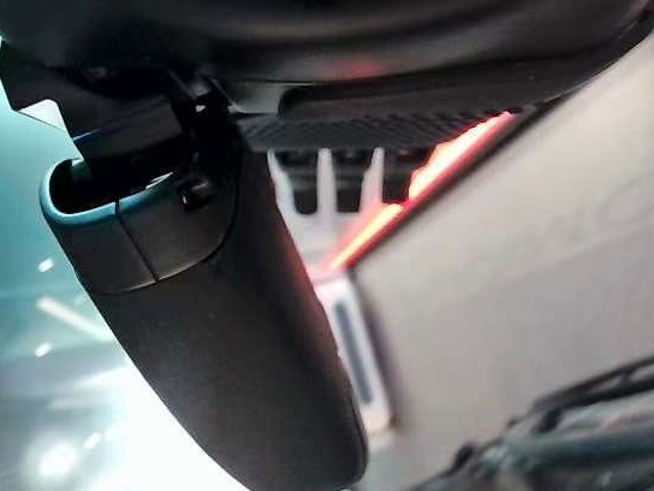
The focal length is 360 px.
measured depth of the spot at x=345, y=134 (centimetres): 7.5
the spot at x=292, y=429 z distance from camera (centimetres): 6.7
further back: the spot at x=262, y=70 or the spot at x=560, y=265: spot at x=560, y=265
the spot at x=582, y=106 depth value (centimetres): 66.7
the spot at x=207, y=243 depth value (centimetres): 5.3
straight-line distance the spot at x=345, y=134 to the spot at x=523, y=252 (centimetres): 84.7
